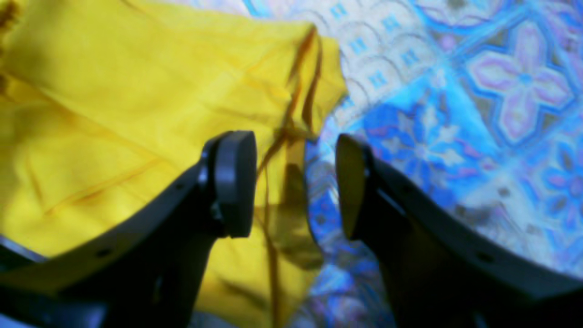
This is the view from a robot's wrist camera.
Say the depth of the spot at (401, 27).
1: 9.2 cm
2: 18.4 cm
2: 18.4 cm
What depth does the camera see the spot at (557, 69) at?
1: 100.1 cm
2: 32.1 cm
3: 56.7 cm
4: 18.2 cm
4: 18.2 cm
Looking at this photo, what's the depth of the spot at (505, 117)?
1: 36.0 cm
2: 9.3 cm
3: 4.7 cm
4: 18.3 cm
4: 18.3 cm
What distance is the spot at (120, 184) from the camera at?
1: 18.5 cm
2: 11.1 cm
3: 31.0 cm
1: 18.5 cm
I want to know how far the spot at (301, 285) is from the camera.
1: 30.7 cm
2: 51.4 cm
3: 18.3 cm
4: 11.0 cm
3: 18.3 cm
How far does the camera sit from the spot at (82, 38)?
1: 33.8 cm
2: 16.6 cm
2: 16.6 cm
